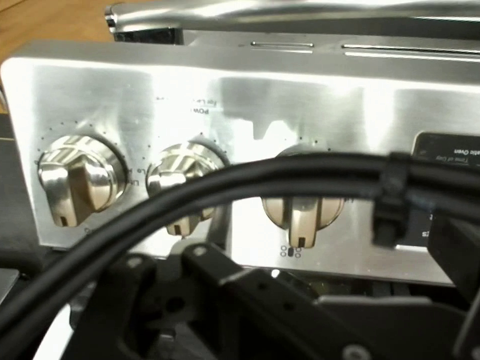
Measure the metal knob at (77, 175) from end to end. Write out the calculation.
True size ≈ 5.0 cm
Endpoints: (56, 140), (99, 211)
Size in the image = √((99 − 56)² + (211 − 140)²) = 83 px
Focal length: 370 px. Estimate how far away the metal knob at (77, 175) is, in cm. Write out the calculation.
Depth = focal length × true size / size in the image = 370 × 5.0 / 83 = 22.3 cm
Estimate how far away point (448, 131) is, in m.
0.21
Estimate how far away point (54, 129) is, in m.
0.23
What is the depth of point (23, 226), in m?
0.38
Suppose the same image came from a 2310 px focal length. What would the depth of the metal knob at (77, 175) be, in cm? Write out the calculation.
Depth = focal length × true size / size in the image = 2310 × 5.0 / 83 = 139.2 cm
